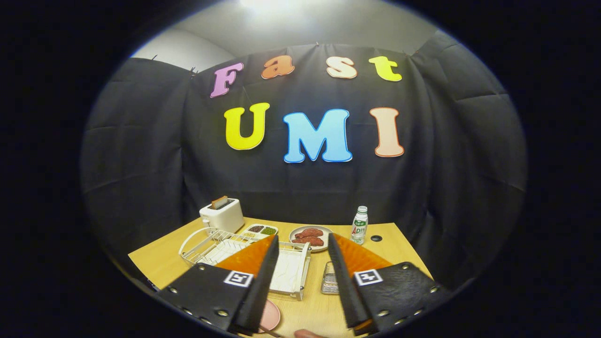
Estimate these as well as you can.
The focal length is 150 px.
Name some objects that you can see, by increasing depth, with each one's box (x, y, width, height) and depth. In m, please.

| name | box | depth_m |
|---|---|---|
| white dish rack | [178, 227, 133, 73] | 0.372 |
| white green bottle | [350, 206, 18, 39] | 0.521 |
| red meat | [292, 237, 32, 9] | 0.578 |
| white toaster | [200, 198, 45, 35] | 0.623 |
| red meat | [295, 228, 29, 11] | 0.651 |
| colorful letter | [326, 56, 32, 23] | 0.659 |
| colorful letter | [370, 108, 34, 49] | 0.683 |
| colorful letter | [262, 55, 33, 24] | 0.699 |
| colorful letter | [283, 109, 69, 54] | 0.722 |
| colorful letter | [210, 62, 34, 36] | 0.740 |
| colorful letter | [224, 103, 46, 47] | 0.803 |

